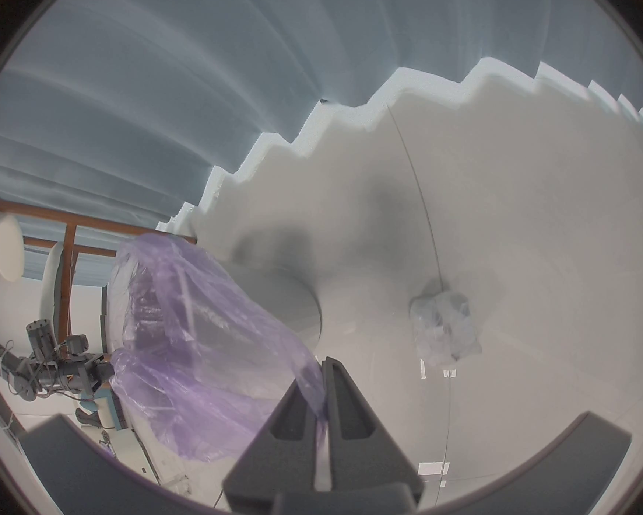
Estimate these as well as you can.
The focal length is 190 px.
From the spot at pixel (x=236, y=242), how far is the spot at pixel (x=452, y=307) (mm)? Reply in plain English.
Somewhere around 464 mm.
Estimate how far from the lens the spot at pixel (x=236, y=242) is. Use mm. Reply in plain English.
Roughly 458 mm from the viewpoint.
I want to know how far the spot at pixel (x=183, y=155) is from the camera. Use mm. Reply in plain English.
456 mm, roughly.
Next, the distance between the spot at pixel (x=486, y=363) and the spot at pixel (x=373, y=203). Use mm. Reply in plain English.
311 mm
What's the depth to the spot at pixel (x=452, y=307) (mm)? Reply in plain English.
That's 182 mm.
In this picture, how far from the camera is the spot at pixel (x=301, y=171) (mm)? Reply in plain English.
The spot at pixel (x=301, y=171) sits about 395 mm away.
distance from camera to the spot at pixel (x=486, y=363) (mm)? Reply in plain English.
Approximately 197 mm.
